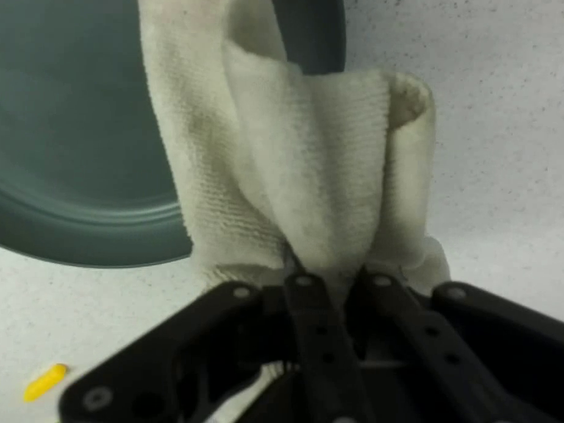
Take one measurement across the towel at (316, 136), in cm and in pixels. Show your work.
Real size: about 9.0 cm
Edge pixels: (165, 149), (434, 127)
Size in the image = sqrt((434 - 165)^2 + (149 - 127)^2) = 270 px
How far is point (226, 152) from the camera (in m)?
0.156
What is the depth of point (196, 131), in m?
0.155
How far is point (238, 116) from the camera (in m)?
0.148
